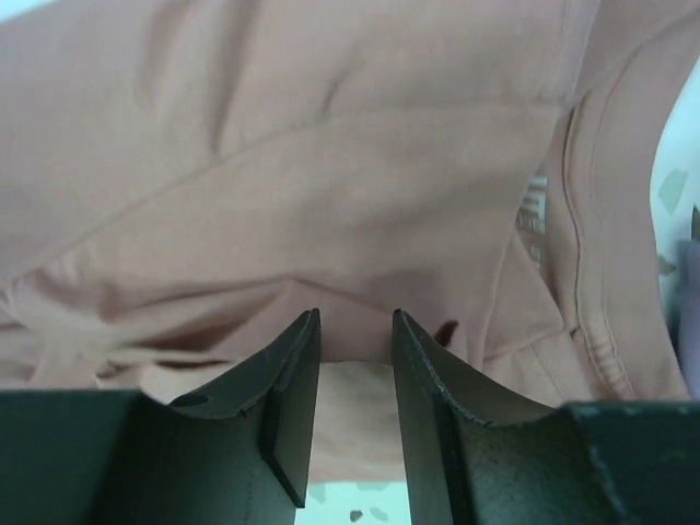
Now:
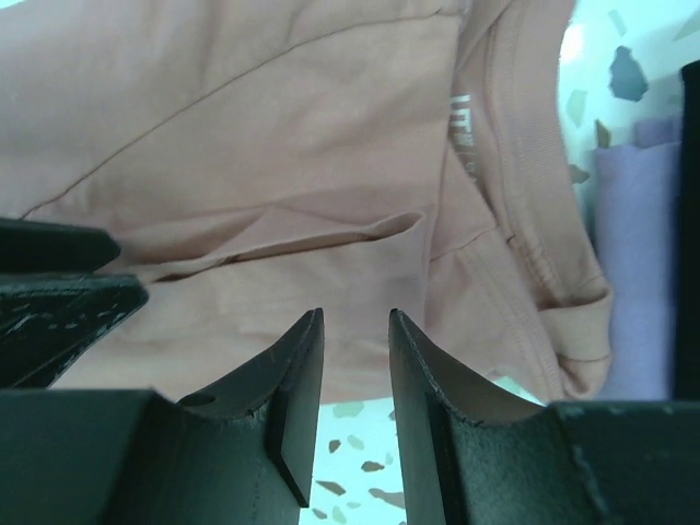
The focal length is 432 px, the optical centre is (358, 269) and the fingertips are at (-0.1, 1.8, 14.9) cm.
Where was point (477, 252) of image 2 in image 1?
[539, 354]
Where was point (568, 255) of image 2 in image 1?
[644, 359]
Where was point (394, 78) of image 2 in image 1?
[462, 163]
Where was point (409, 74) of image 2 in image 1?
[483, 161]
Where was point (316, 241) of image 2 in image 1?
[343, 325]
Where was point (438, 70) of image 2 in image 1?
[523, 160]
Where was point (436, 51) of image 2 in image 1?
[525, 141]
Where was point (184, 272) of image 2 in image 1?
[185, 362]
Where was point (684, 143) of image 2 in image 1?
out of view
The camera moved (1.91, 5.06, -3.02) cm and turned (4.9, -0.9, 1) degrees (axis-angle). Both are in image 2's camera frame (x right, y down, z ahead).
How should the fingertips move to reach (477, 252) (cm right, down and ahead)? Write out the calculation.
Match in image 1: (539, 354)
Lens distortion: small
With the camera's turn undone = (539, 354) rotated by (-4.9, 0.9, -1) degrees = (553, 391)
Shift in y = 391 - 252 = 139 px
Pixels from centre = 391 - 269 = 122 px
Depth = (focal length · move down - pixels from centre · move ahead) / shift = (432 · 5.06 - 122 · (-3.02)) / 139 = (2185.92 - (-368.44)) / 139 = 2554.36 / 139 = 18.4 cm
Right of the camera = (x - centre x) · depth / focal length = (477 - 358) · 18.4 / 432 = 5.1 cm
Down from the camera = (y - centre y) · depth / focal length = (252 - 269) · 18.4 / 432 = -0.7 cm
From the fingertips = (right, down, depth) - fingertips = (5.1, -0.7, 18.4) - (-0.1, 1.8, 14.9) = (5.2, -2.5, 3.5) cm
Between the fingers? no
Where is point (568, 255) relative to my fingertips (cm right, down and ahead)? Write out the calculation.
Match in image 1: (644, 359)
Lens distortion: small
With the camera's turn undone = (644, 359) rotated by (-4.9, 0.9, -1) degrees = (662, 394)
Shift in y = 394 - 255 = 139 px
Pixels from centre = 394 - 269 = 125 px
Depth = (focal length · move down - pixels from centre · move ahead) / shift = (432 · 5.06 - 125 · (-3.02)) / 139 = (2185.92 - (-377.5)) / 139 = 2563.42 / 139 = 18.4 cm
Right of the camera = (x - centre x) · depth / focal length = (568 - 358) · 18.4 / 432 = 8.9 cm
Down from the camera = (y - centre y) · depth / focal length = (255 - 269) · 18.4 / 432 = -0.6 cm
From the fingertips = (right, down, depth) - fingertips = (8.9, -0.6, 18.4) - (-0.1, 1.8, 14.9) = (9.0, -2.4, 3.5) cm
Between the fingers? no
